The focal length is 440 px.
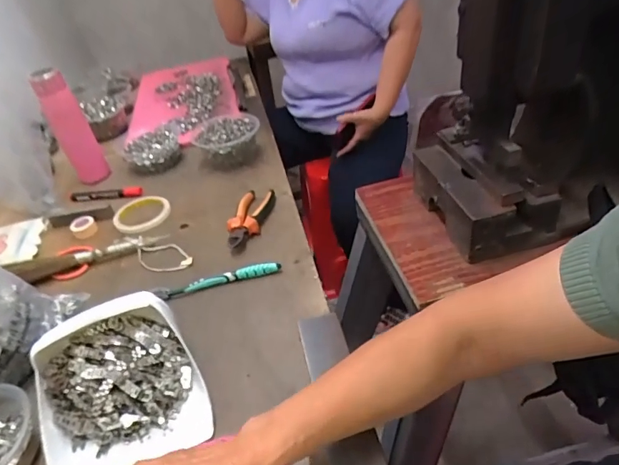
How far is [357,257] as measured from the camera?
941 mm

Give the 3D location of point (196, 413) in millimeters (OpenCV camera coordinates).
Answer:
(-117, 189, 462)

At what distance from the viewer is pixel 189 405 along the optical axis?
47.1 centimetres

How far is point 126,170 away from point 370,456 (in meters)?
0.746

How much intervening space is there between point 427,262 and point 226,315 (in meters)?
0.296

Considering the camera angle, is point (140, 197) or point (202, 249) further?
point (140, 197)

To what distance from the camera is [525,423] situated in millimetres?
1065

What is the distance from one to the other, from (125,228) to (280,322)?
36.2 centimetres

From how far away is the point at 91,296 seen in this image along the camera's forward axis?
634mm

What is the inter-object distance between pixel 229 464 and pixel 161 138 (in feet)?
2.394

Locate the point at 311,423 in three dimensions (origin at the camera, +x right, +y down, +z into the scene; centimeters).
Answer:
(0.1, 15.4, 35.8)

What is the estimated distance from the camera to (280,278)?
61.8 cm

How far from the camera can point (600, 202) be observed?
2.129ft

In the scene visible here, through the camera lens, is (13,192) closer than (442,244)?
No

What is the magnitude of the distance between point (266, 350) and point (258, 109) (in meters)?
0.711

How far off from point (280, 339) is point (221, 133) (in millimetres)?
477

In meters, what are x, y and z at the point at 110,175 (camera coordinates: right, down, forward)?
(-0.413, -0.118, 0.920)

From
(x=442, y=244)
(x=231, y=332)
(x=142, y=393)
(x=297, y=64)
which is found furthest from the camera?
(x=297, y=64)

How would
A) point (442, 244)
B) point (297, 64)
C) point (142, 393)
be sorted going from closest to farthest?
point (142, 393), point (442, 244), point (297, 64)

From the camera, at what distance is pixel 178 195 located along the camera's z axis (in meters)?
0.819

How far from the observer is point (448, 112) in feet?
7.819

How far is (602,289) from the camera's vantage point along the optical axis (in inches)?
11.67

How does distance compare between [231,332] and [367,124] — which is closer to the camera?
[231,332]
